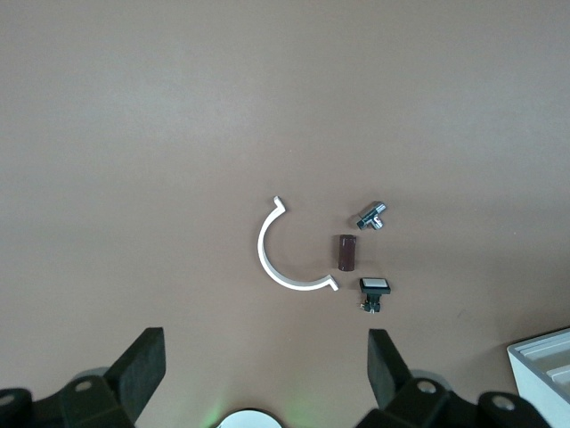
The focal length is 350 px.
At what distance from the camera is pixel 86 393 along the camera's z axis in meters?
0.101

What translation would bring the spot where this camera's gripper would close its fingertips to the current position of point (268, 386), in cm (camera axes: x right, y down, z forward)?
(-2.9, 27.7, 52.7)

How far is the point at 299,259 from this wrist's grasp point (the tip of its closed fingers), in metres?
0.473

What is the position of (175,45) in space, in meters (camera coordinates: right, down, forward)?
(-0.187, -0.285, 0.569)

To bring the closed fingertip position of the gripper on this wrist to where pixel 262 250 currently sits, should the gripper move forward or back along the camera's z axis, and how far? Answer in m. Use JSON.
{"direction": "forward", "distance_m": 0.451}

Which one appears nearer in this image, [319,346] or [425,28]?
[425,28]

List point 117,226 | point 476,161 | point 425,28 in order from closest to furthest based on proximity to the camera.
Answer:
point 425,28 < point 476,161 < point 117,226

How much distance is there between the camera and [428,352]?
0.666m

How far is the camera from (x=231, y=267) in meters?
0.643

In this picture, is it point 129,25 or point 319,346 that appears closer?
point 129,25

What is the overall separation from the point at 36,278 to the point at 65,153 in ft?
0.828

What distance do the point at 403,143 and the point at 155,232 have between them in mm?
471

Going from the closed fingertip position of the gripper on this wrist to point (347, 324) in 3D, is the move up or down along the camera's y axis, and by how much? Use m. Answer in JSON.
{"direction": "down", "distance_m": 0.141}

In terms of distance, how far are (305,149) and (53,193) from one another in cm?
46.5

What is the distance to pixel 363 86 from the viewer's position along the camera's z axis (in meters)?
0.573

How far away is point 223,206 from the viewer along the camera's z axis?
0.620 metres

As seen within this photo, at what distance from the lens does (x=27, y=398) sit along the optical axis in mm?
99

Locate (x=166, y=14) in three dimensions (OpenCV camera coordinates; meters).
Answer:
(-0.198, -0.332, 0.560)

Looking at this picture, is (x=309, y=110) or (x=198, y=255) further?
(x=198, y=255)

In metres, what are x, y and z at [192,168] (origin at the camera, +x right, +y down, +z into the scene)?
(-0.168, -0.086, 0.609)

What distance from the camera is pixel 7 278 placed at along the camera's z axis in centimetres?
66.1

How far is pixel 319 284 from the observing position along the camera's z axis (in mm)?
621

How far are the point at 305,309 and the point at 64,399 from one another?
0.578m

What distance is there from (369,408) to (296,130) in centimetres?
56.7

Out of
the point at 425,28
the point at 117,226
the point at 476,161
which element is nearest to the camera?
the point at 425,28

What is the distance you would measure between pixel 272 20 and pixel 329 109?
6.65 inches

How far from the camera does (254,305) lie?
65.7cm
